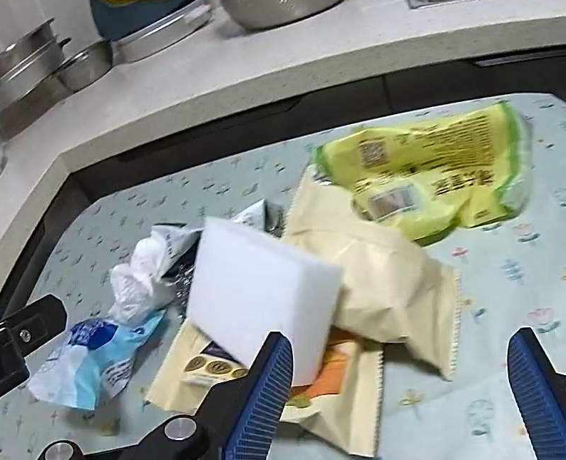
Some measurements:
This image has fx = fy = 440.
> Can you tell how far pixel (491, 288) is from the camera? Use a full sentence.
The estimated depth of pixel (491, 288) from the camera is 10.5 in.
> Which one is deeper in the image, pixel (170, 334) or pixel (309, 384)? Use a full sentence.
As for pixel (309, 384) and pixel (170, 334), the farther away is pixel (170, 334).
> Pixel (460, 95) — depth? Use a full sentence.
Seen from the camera, pixel (460, 95) lies at a depth of 19.9 in.
> What's the z-distance of pixel (165, 153) from the camera? Use a full sentence.
Pixel (165, 153) sits 24.0 in from the camera.
> Tell me the depth offset from pixel (537, 366) to pixel (251, 76). Use a full sentence.
Measured from the camera, pixel (251, 76) sits behind pixel (537, 366) by 17.4 in.
> What is the direct line distance between pixel (165, 153) and pixel (309, 384)? Use a full sentence.
The segment joining pixel (165, 153) and pixel (309, 384) has a length of 18.1 in.
